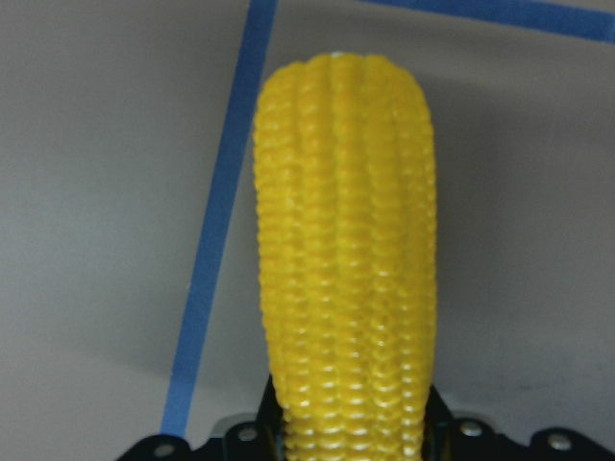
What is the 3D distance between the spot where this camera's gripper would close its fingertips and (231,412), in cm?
4.3

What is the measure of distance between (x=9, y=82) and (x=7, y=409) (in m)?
0.130

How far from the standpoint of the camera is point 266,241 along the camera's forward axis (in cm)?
12.4

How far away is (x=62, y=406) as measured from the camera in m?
0.174

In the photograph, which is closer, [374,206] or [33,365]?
[374,206]

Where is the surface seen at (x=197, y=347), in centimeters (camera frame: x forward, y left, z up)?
(16.7, 4.3, -4.4)

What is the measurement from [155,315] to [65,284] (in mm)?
38

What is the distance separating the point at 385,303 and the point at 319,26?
10.2 centimetres

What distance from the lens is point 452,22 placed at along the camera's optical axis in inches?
6.01

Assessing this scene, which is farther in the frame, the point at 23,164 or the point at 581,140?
the point at 23,164

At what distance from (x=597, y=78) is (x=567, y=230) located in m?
0.052

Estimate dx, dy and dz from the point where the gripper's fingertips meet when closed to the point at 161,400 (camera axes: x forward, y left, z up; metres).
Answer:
(0.009, 0.069, -0.006)

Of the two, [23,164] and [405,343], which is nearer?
[405,343]

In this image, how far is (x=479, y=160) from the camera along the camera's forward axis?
15.3 centimetres

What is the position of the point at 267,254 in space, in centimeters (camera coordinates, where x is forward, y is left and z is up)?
(12.4, 1.2, -0.7)

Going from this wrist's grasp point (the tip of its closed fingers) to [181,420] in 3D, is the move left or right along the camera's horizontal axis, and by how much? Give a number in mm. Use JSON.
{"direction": "left", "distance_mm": 61}

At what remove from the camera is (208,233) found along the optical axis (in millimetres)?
165

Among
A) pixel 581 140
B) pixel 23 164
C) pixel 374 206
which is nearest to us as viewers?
pixel 374 206

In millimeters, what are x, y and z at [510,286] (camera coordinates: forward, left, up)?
(153, -69, -20)

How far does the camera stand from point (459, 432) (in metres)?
0.109

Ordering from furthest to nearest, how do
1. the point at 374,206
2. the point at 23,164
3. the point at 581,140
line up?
the point at 23,164 > the point at 581,140 > the point at 374,206

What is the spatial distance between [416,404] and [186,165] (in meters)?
0.113

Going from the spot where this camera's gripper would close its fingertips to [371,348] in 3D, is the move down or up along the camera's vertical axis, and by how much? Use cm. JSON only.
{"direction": "up", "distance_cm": 2.7}

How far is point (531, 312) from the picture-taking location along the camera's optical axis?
15.3 cm

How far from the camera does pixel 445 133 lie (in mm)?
154

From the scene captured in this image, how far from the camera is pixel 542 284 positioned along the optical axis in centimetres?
15.2

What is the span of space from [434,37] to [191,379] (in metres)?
0.152
